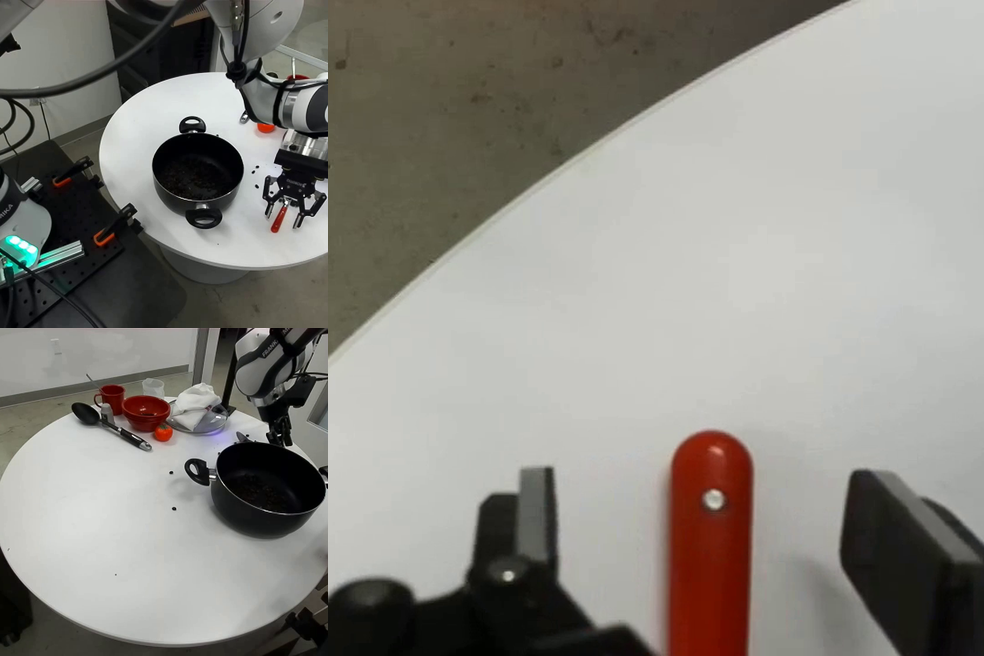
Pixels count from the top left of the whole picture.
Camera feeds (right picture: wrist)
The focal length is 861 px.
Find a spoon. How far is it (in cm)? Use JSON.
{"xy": [711, 574], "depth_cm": 18.4}
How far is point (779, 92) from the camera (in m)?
0.22
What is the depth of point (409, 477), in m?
0.21
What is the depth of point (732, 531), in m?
0.18
